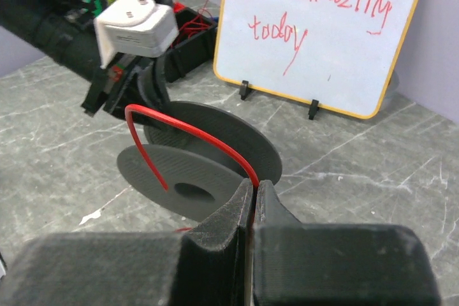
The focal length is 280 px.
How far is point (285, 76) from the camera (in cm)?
54.9
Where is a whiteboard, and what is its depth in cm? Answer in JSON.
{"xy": [312, 49], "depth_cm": 51.6}
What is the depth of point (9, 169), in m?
0.506
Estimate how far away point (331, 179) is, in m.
0.475
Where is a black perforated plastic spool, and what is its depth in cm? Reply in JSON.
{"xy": [211, 119], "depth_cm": 31.8}
